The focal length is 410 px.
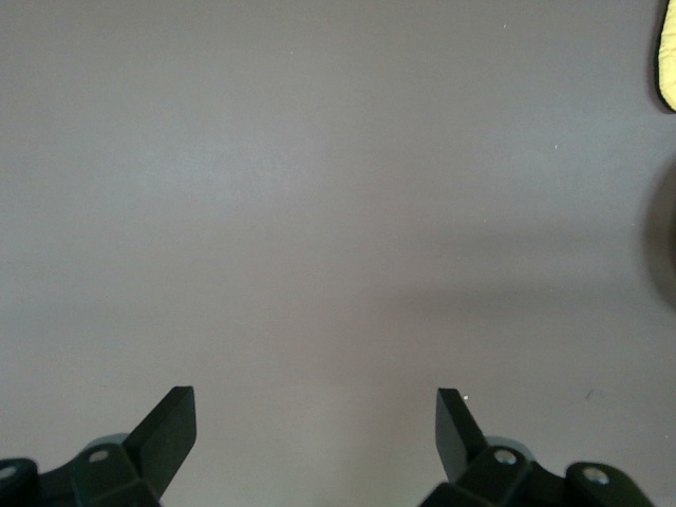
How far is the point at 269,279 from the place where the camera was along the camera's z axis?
620 millimetres

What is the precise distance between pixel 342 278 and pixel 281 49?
1.107 feet

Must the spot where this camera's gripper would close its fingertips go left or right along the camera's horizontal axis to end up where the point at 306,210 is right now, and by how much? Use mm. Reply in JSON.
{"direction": "left", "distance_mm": 40}

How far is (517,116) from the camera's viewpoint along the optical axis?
22.50 inches

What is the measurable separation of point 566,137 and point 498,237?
167 millimetres

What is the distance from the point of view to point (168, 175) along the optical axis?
603mm

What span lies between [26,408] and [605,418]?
0.929 m

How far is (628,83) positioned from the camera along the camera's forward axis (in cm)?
56.0

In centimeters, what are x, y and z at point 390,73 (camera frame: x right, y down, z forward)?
(6.8, -25.8, 56.9)

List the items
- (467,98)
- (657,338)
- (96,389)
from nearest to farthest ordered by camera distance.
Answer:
(467,98) < (657,338) < (96,389)

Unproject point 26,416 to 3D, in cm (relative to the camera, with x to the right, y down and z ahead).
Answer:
(-51.8, 26.1, 66.9)

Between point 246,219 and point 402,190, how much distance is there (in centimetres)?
23.3

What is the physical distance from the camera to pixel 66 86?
23.20 inches

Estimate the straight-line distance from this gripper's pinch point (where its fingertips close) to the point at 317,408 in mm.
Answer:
515

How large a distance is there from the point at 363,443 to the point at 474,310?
276 millimetres

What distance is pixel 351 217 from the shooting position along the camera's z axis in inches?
23.63

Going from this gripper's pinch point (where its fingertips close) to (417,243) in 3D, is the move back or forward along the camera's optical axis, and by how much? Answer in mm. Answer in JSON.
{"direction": "forward", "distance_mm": 438}

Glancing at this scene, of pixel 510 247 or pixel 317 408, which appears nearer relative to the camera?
pixel 510 247

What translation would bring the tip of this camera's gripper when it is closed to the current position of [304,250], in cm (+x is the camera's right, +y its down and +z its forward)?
(-4.4, -7.3, 44.7)

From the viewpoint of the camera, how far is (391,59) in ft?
1.858

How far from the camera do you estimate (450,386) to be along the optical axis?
633mm

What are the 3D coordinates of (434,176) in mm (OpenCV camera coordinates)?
(134, -116, 587)

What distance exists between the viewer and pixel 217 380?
0.647 m

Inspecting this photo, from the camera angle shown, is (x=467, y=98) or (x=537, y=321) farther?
(x=537, y=321)

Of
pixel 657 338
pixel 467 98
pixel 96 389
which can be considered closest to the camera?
pixel 467 98

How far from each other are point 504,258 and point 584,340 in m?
0.180
